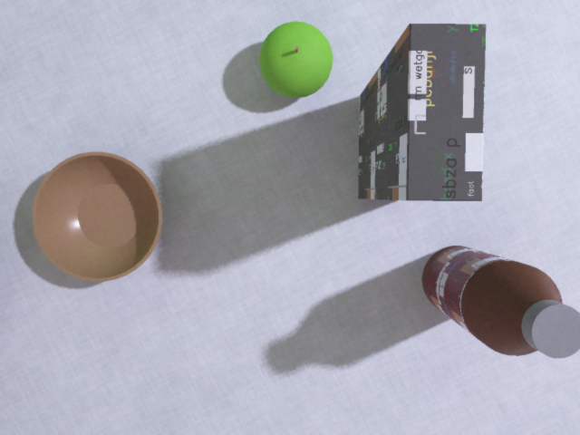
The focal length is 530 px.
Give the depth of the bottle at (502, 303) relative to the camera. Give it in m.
around 0.326 m
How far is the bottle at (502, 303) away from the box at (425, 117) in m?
around 0.131 m
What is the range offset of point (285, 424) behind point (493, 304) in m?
around 0.149 m
